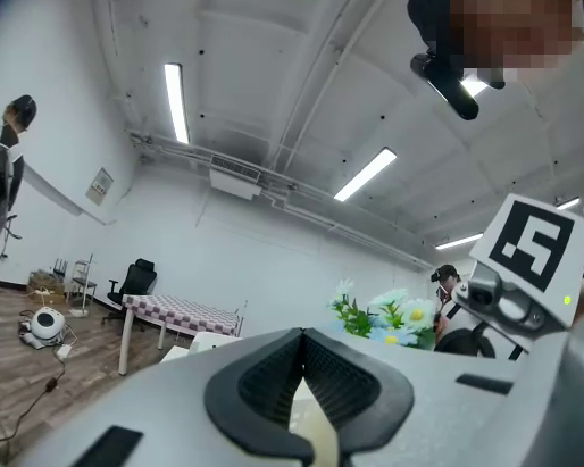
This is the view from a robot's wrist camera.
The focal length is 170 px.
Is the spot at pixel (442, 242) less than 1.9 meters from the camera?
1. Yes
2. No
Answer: 2. No
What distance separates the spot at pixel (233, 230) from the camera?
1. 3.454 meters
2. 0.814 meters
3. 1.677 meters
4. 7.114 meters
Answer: 1. 3.454 meters
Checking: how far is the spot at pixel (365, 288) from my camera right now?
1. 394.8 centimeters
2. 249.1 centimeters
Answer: 1. 394.8 centimeters
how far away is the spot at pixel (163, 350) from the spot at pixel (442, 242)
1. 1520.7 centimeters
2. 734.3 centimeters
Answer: 2. 734.3 centimeters
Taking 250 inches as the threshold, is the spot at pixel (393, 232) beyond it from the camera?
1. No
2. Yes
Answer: 1. No
